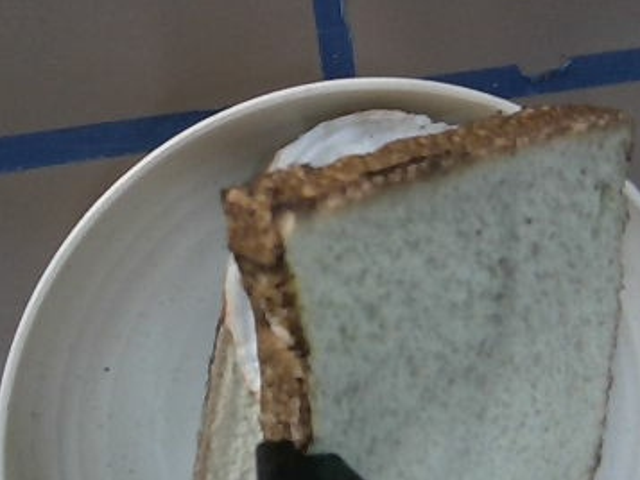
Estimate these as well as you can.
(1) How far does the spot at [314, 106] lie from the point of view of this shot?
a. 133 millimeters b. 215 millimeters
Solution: b
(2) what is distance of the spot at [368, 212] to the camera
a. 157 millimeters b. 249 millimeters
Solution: a
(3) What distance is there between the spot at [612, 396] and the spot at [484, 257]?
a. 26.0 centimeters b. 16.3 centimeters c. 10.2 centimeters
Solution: c
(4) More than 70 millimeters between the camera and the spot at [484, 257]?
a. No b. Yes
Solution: b
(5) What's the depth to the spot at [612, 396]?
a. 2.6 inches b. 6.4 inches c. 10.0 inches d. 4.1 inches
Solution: c
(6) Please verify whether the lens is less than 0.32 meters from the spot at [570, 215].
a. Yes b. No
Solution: a
